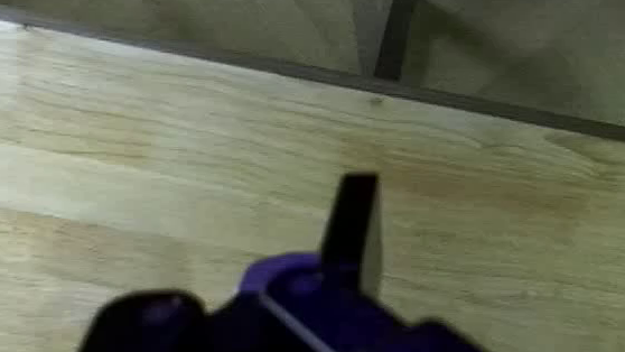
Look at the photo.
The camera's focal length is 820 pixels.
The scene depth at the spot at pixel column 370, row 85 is 0.567 m.
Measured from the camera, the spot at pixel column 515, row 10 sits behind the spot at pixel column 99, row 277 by 0.691 m.
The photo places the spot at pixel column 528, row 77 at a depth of 1.380 m.
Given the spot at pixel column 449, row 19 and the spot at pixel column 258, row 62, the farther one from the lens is the spot at pixel column 449, row 19.
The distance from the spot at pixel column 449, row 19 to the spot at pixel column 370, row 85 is 0.840 m.
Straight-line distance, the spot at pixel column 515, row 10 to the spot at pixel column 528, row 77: 0.122 m.
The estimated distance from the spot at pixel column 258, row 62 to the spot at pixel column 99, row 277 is 0.203 m.
